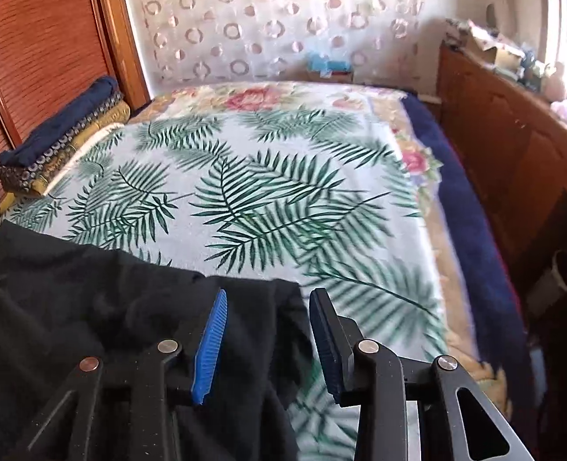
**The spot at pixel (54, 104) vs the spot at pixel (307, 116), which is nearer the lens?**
spot at pixel (307, 116)

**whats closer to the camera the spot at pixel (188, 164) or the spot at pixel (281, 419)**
spot at pixel (281, 419)

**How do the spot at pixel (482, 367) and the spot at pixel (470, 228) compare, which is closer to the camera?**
spot at pixel (482, 367)

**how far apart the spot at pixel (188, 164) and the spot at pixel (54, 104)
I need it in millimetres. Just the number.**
1029

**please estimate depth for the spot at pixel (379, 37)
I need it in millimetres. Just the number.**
1587

